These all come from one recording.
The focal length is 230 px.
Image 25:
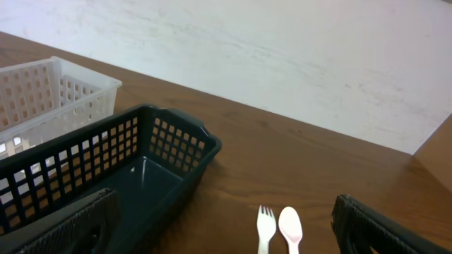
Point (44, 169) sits 212 millimeters from the camera.
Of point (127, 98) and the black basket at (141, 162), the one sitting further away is point (127, 98).
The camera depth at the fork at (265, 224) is 306 millimeters.
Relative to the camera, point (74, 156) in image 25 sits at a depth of 239 millimeters.
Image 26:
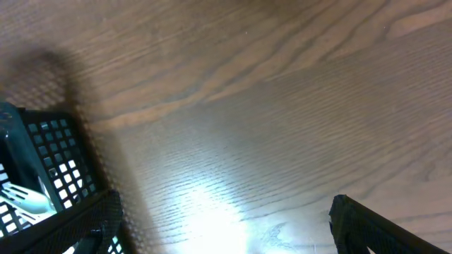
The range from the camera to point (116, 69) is 281 millimeters.
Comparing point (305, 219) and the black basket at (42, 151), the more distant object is point (305, 219).
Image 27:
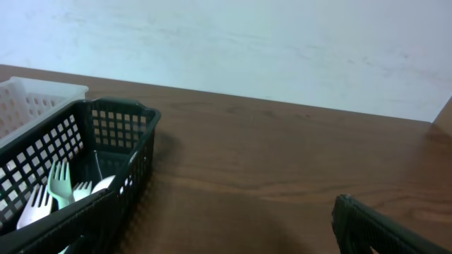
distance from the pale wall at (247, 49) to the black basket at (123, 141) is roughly 353 millimeters
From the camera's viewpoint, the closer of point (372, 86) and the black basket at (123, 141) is the black basket at (123, 141).
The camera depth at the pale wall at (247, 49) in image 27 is 545 millimeters.
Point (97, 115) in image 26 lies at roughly 291 millimeters from the camera.
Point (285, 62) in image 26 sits 267 millimeters from the camera.
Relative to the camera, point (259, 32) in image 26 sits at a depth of 264 millimeters.
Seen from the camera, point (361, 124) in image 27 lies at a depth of 558 millimeters.
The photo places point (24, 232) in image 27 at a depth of 58 millimeters.
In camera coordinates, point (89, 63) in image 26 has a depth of 281 millimeters.
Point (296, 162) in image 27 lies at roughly 401 millimeters from the camera.
